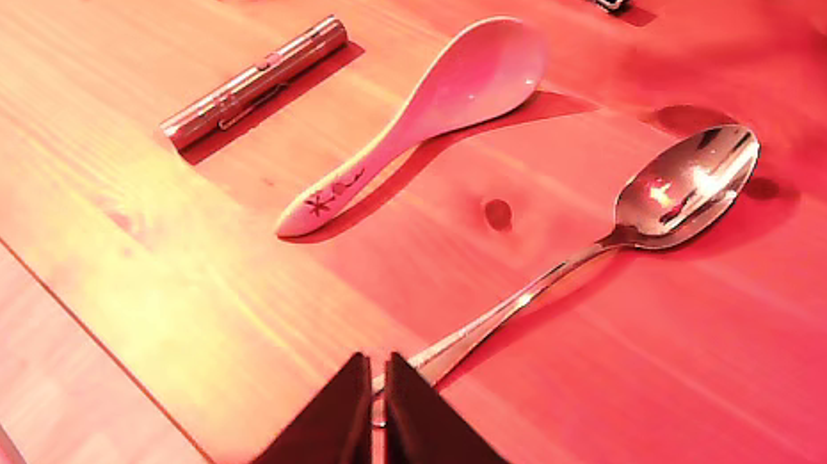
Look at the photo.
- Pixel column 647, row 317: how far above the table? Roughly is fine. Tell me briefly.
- Pixel column 647, row 317 is 0 mm above the table.
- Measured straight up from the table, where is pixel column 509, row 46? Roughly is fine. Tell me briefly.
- Measured up from the table, pixel column 509, row 46 is at 30 mm.
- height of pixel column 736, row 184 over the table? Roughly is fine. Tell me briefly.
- Pixel column 736, row 184 is 17 mm above the table.
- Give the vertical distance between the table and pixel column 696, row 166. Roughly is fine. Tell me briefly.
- Measured up from the table, pixel column 696, row 166 is at 19 mm.
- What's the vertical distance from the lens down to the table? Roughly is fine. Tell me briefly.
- The camera is 291 mm above the table.
